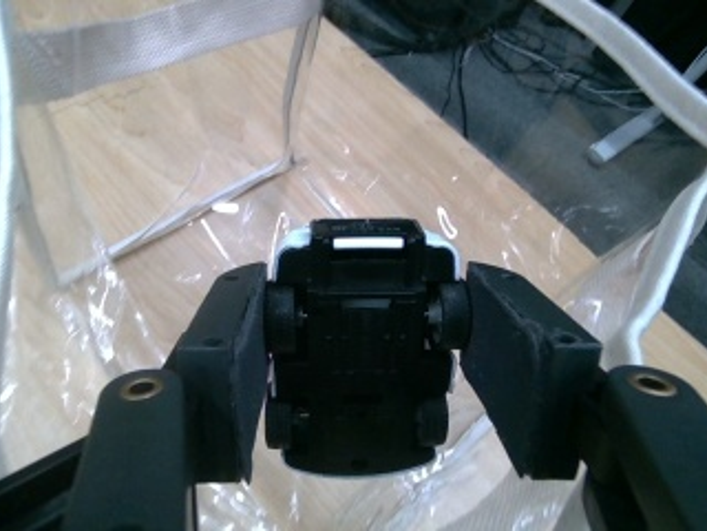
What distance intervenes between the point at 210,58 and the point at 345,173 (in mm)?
166

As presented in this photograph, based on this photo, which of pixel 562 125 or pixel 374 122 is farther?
pixel 562 125

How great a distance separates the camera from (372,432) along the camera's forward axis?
10.5 cm

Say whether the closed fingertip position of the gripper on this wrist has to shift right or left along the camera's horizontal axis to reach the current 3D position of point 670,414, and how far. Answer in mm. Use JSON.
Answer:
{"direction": "right", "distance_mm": 37}

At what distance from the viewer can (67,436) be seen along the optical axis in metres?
0.25

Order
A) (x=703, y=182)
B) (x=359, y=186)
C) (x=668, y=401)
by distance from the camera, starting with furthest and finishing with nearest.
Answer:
1. (x=359, y=186)
2. (x=703, y=182)
3. (x=668, y=401)

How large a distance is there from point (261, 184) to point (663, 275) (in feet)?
0.96

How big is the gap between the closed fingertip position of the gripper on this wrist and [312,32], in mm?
223

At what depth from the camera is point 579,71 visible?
1.76 meters

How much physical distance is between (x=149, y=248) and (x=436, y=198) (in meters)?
0.23

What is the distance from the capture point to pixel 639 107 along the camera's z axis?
5.687ft

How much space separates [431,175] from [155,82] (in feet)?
0.80

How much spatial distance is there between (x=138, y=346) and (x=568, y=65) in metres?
1.91

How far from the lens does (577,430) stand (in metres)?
0.07

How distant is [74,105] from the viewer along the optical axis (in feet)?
1.18

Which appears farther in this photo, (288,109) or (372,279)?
(288,109)

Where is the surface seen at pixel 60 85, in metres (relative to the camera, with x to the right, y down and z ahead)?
(-0.111, -0.068, 0.175)

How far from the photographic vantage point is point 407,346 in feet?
0.32

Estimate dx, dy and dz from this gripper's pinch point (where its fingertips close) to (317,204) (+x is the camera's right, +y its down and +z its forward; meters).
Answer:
(-0.031, -0.053, 0.255)

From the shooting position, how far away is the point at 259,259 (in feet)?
1.09

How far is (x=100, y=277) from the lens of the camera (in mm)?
296

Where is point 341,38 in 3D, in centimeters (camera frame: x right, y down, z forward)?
(-1.3, -22.9, 48.5)

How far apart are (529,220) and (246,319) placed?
0.38m

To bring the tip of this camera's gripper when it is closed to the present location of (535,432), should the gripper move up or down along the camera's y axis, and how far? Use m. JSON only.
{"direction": "down", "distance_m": 0.019}

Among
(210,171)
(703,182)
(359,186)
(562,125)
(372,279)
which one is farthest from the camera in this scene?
(562,125)

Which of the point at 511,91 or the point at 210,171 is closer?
the point at 210,171

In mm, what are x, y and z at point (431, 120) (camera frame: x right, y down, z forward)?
(72, -135, 452)
